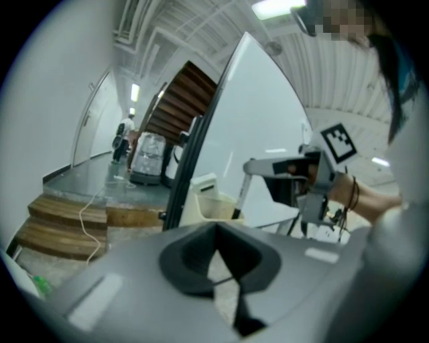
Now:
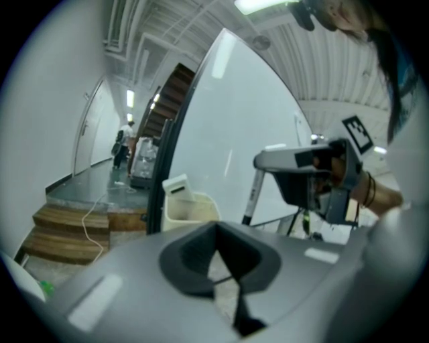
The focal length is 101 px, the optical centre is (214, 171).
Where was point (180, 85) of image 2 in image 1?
[188, 83]
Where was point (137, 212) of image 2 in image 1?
[136, 208]
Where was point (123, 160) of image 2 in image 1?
[123, 154]
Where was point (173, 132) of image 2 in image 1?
[202, 130]
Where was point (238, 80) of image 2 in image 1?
[258, 86]
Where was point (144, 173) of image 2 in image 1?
[144, 169]
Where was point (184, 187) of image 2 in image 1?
[213, 186]
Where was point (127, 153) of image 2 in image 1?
[127, 147]
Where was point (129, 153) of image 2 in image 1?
[129, 148]
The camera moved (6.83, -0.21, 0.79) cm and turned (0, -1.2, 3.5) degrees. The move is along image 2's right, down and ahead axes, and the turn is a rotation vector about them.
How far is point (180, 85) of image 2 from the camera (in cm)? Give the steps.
Match in image 1: (188, 83)
Lens distortion: too large to triangulate
Estimated depth: about 164.4 cm
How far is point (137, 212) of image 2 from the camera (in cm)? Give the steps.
Match in image 1: (136, 208)
Lens distortion: too large to triangulate
Estimated depth: about 108.3 cm
